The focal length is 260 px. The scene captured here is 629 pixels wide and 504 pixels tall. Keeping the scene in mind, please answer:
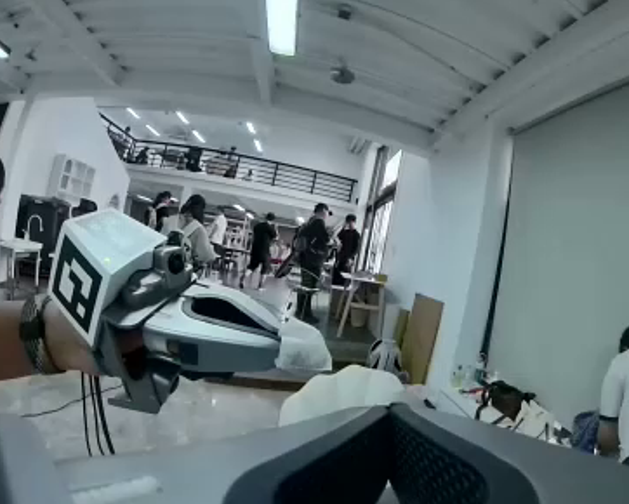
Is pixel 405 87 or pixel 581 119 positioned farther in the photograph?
pixel 405 87

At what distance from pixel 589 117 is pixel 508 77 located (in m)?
0.758

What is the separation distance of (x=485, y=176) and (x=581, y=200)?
83.5cm

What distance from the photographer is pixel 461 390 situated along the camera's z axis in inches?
63.61

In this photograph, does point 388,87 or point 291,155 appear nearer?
point 388,87

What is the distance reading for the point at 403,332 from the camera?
281.2 cm

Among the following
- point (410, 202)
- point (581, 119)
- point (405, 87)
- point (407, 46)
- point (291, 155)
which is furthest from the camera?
point (291, 155)

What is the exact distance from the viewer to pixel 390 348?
93.34 inches

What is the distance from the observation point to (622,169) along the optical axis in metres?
0.771

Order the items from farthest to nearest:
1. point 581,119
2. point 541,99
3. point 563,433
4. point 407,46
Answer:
point 407,46 > point 541,99 > point 581,119 > point 563,433

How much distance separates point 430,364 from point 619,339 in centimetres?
163.4

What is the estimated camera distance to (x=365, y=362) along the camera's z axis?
2.524 metres

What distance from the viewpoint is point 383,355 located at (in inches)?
92.95

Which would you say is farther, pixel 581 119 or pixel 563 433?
pixel 581 119

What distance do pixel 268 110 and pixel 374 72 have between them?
1194 mm

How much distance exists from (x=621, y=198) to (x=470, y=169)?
4.498ft

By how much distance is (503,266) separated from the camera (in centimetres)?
170.4

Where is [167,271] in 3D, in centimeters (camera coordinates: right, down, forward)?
(-12.3, 1.4, 21.9)

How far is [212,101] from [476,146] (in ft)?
9.056

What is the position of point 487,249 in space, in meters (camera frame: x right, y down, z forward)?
(1.347, -0.047, 1.776)

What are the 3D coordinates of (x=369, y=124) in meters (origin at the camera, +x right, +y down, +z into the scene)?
(0.560, -1.467, 2.844)

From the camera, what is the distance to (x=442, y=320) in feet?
6.797

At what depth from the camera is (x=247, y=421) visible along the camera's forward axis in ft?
5.863
